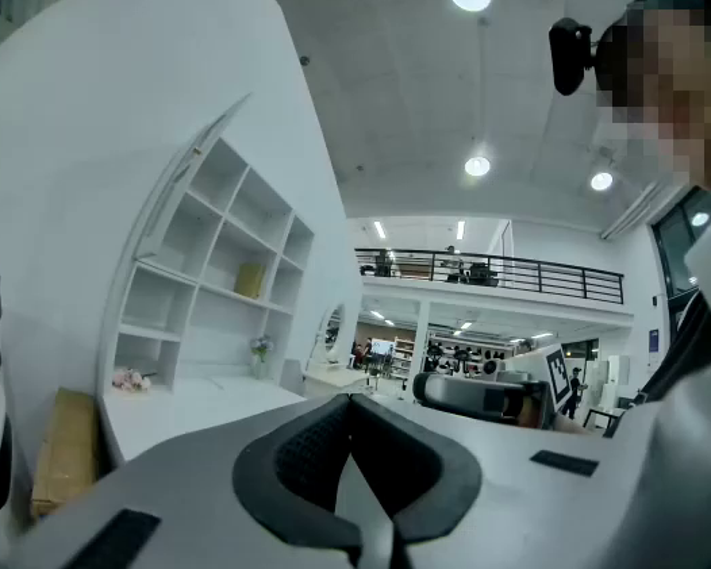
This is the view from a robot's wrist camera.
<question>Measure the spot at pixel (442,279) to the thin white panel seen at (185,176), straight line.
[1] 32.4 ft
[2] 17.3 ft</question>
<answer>2</answer>
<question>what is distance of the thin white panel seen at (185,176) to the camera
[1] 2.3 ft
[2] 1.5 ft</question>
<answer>2</answer>
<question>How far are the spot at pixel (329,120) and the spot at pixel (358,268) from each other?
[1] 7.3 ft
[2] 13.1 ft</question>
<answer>2</answer>
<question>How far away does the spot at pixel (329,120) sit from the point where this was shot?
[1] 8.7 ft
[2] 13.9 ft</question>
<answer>2</answer>
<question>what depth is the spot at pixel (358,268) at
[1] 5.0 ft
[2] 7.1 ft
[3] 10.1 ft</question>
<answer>3</answer>
